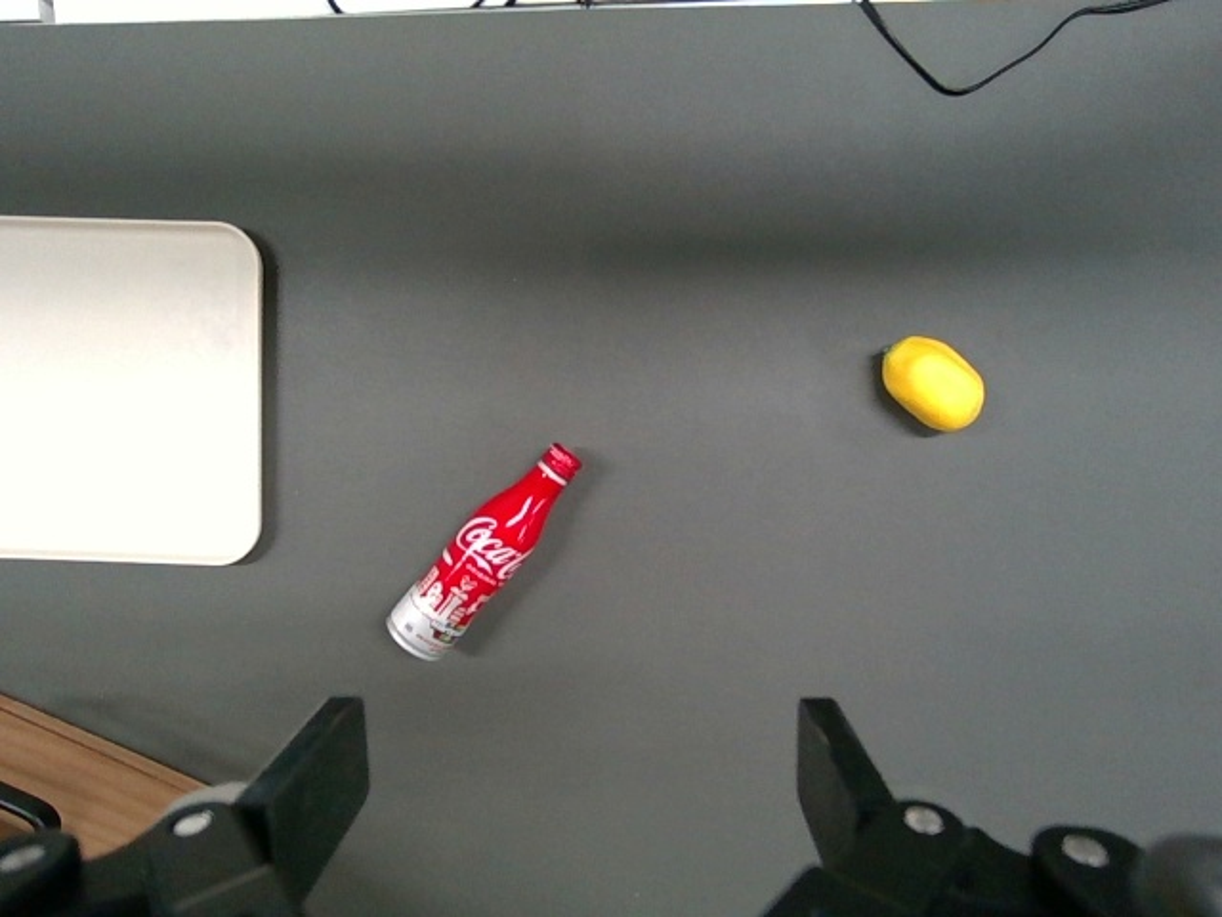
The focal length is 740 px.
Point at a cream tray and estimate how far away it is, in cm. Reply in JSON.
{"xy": [126, 394], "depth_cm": 58.3}
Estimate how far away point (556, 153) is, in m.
0.569
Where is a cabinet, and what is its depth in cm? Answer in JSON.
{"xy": [77, 786], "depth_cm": 54.4}
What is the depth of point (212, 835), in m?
0.094
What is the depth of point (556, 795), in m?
0.599
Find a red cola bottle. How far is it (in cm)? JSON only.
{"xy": [482, 554], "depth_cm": 53.9}
